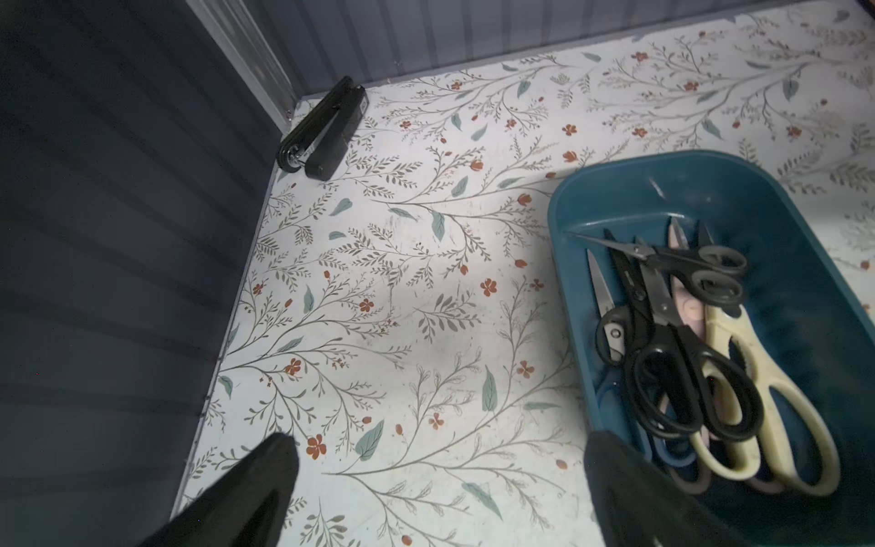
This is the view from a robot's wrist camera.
the black stapler-like bar or the cream-handled scissors at <727, 329> closer to end-of-arm tool:
The cream-handled scissors.
the dark-blue-handled scissors at <709, 268> side relative to gripper (left/right):
Right.
the dark-blue-handled scissors at <709, 268> forward separation from the jaw tips along the gripper's axis:
6.2 inches.
